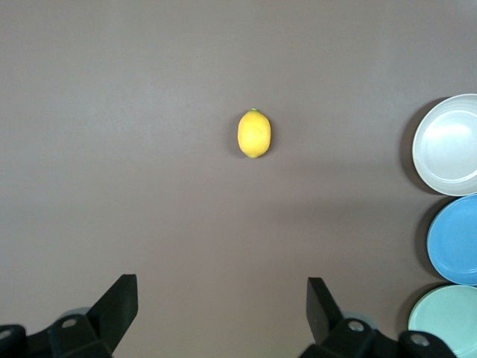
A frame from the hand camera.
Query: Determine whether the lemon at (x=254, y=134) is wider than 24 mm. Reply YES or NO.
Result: YES
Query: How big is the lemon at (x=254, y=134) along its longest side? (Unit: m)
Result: About 0.092 m
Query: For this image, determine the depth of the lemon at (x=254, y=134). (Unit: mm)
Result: About 527 mm
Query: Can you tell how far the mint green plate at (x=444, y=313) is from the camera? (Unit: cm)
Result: About 62.0 cm
